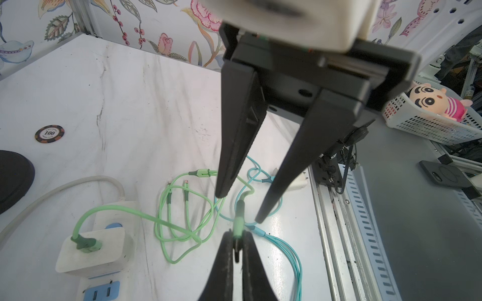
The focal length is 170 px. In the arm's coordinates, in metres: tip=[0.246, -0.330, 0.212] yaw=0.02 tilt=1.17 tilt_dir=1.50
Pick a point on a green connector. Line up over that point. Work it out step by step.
Green connector: at (239, 226)
Spot straight below the gripper: (209, 275)
Error right in the picture ≈ -0.001 m
Error up in the picture ≈ 0.007 m
Picture right, in the arm's axes = (cos(yaw), sin(yaw)) = (cos(0.02), sin(0.02)) = (1.000, 0.020)
Picture up, in the arm's axes = (-sin(yaw), cos(yaw)) = (-0.020, 1.000)
Move = error right × picture right + error up × picture up = -0.001 × (1.000, 0.020) + 0.007 × (-0.020, 1.000) = (-0.001, 0.007) m
Target = tip + move = (0.246, -0.330) + (-0.001, 0.007) = (0.245, -0.323) m
Length of the move = √((-0.001)² + 0.007²) = 0.007 m
Lined up already (within 0.02 m)? 0.007 < 0.02, so yes
